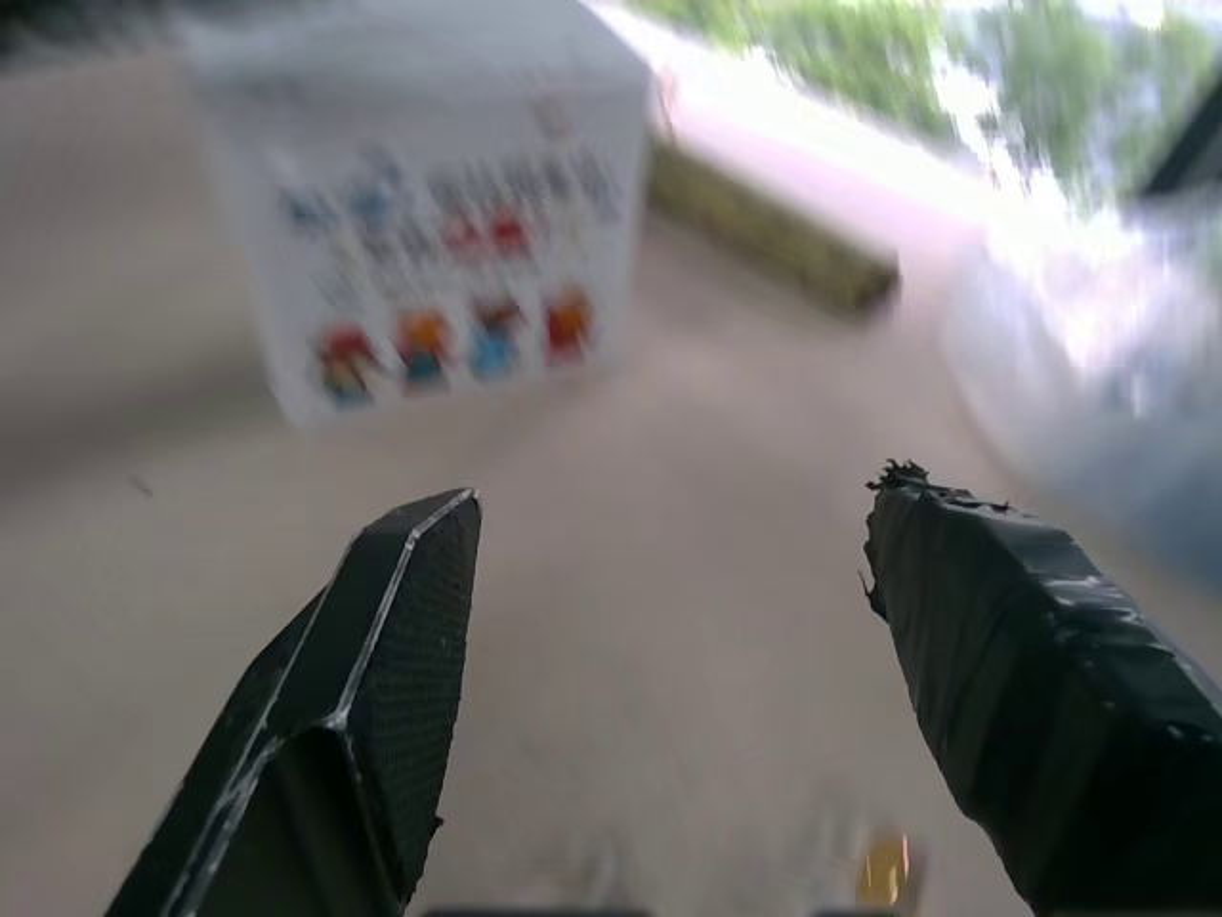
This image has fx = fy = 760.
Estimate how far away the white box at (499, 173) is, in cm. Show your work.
Actual size ≈ 17.1 cm
Edges: (235, 227), (646, 144)
Apparent size = sqrt((646 - 235)^2 + (227 - 144)^2) = 419 px
Distance = focal length * actual size / apparent size = 760 * 17.1 / 419 = 31.0 cm
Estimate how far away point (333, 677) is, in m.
0.063
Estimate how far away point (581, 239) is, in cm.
34.7
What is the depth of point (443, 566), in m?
0.087
